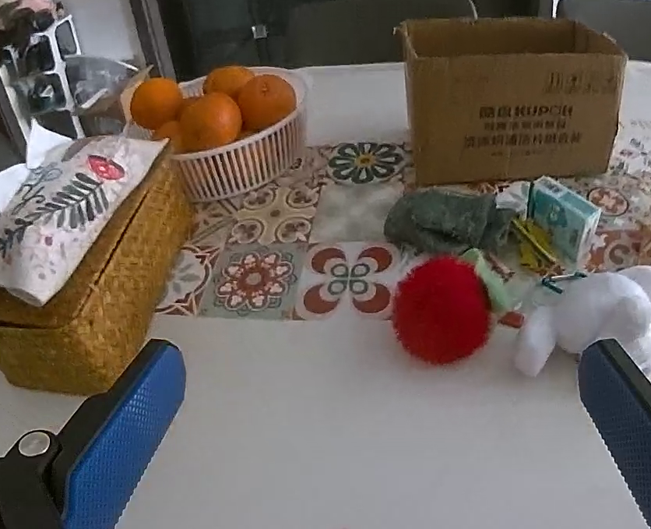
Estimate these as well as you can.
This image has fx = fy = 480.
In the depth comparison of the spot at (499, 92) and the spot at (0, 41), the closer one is the spot at (499, 92).
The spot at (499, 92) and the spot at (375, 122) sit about 0.24m from each other.
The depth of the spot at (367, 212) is 0.51m.
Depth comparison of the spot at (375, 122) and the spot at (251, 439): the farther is the spot at (375, 122).
